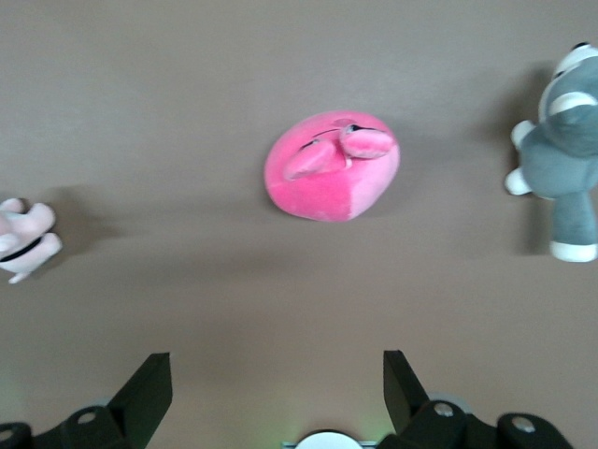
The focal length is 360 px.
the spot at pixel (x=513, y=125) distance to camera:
0.549 meters
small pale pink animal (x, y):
(x=22, y=242)
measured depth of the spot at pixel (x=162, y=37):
0.550 meters
